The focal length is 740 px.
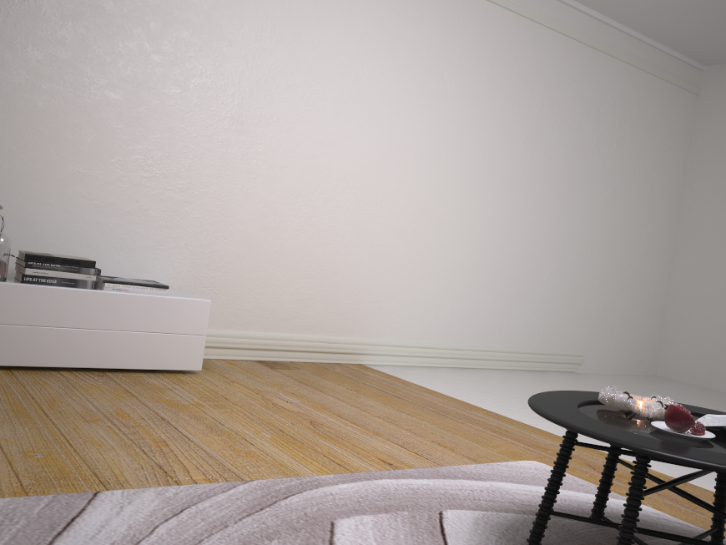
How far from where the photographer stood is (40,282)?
374 cm

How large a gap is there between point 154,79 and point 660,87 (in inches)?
194

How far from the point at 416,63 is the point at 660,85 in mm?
2991

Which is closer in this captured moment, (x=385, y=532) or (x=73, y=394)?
(x=385, y=532)

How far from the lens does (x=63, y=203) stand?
13.8ft

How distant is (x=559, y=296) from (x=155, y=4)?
407cm

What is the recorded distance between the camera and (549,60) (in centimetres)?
617

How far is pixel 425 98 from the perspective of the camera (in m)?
5.50

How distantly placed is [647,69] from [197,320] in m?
5.03

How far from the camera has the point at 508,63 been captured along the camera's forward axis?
592 cm

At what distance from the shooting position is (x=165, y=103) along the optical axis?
14.6ft

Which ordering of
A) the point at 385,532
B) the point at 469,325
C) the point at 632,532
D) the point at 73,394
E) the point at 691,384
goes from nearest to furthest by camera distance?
the point at 632,532 → the point at 385,532 → the point at 73,394 → the point at 469,325 → the point at 691,384

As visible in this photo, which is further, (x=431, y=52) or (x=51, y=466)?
(x=431, y=52)

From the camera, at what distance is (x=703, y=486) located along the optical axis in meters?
3.22

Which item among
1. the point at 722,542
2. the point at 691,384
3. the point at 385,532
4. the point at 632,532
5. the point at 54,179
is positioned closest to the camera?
the point at 632,532

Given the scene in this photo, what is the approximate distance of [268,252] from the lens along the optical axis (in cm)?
492

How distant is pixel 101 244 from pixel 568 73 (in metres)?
4.14

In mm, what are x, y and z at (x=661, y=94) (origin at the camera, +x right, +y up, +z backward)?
(2919, 1741, -7052)

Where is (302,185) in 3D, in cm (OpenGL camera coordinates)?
(-41, 59, -501)

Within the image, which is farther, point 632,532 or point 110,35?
point 110,35

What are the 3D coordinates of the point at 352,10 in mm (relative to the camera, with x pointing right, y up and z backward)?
(-71, 1803, -5084)

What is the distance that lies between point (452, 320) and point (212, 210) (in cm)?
217

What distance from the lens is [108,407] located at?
3213 mm
